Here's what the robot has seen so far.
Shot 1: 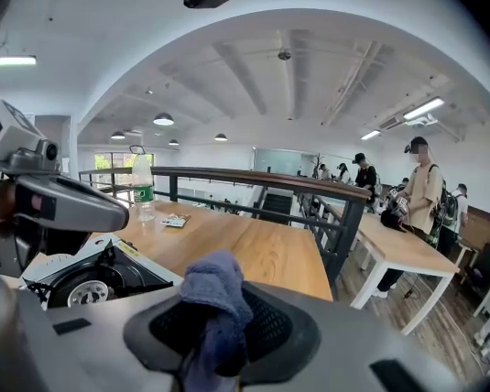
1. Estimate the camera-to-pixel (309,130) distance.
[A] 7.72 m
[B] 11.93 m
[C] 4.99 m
C
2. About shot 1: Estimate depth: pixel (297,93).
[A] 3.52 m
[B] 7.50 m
A
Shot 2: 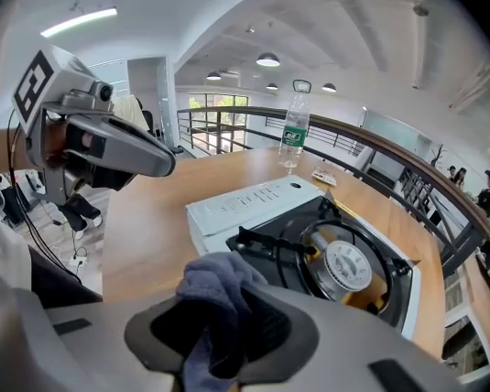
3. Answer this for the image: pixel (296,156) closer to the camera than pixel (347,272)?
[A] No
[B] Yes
A
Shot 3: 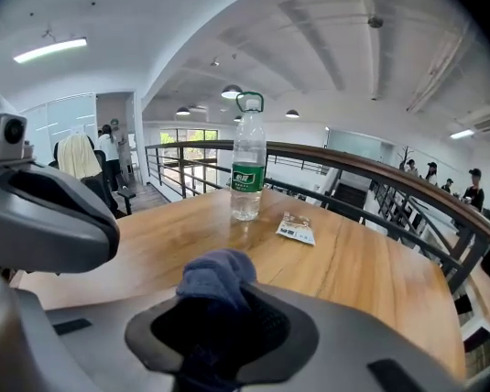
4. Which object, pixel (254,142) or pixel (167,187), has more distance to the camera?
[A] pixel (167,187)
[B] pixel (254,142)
A
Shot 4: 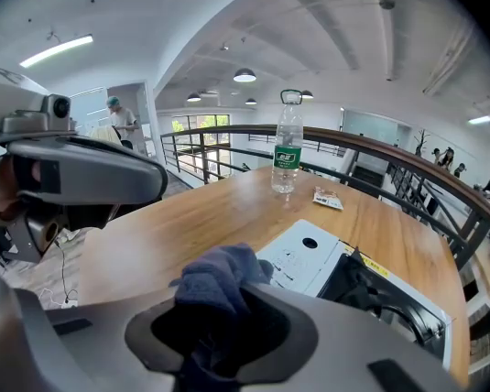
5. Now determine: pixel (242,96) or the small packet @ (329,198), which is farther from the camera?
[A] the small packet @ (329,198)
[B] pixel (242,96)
B
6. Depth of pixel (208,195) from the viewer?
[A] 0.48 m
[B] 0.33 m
A
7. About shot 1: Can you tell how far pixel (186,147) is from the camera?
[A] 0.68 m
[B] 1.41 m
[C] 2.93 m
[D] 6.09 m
D
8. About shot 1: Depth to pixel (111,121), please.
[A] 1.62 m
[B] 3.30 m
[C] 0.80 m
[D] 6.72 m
B
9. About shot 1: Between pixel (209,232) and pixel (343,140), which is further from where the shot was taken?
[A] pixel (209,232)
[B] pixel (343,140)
B
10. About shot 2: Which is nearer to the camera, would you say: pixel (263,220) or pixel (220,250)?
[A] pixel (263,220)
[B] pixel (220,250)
B
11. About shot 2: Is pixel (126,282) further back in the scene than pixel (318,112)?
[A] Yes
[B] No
B
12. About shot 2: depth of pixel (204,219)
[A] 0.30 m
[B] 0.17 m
B
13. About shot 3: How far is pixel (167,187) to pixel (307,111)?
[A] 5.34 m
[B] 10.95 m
A
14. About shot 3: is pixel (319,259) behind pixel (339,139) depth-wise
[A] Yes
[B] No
B
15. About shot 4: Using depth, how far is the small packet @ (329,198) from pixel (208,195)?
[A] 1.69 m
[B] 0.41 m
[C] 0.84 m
B
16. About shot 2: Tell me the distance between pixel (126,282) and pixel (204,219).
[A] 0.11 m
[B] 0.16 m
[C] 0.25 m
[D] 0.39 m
B
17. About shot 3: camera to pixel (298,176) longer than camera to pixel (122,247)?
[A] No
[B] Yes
B
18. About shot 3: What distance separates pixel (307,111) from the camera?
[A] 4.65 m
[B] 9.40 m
A
